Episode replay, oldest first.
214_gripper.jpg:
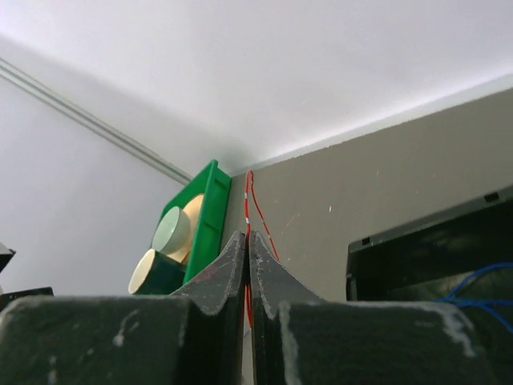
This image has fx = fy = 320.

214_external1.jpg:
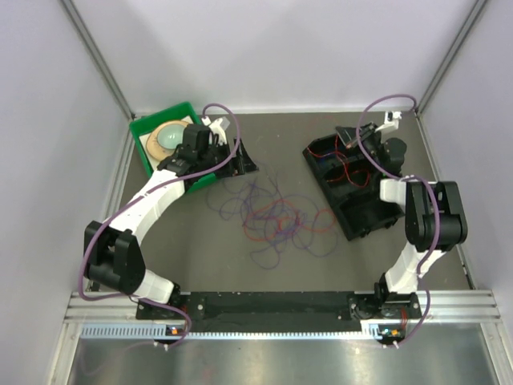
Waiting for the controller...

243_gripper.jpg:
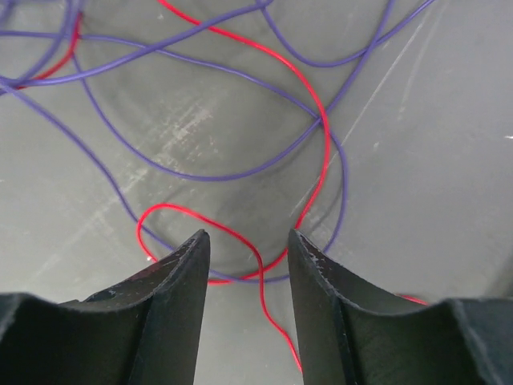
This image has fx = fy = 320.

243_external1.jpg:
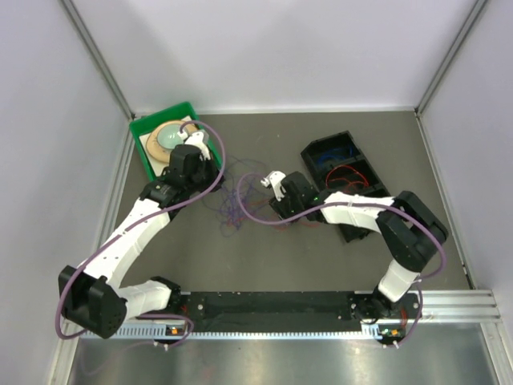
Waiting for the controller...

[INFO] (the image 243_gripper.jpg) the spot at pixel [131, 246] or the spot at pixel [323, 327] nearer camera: The spot at pixel [323, 327].
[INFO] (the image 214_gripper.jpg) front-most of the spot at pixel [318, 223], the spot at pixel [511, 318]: The spot at pixel [511, 318].
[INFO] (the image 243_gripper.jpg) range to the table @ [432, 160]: 6in.
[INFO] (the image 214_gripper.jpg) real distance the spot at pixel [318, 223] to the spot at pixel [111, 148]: 27in.
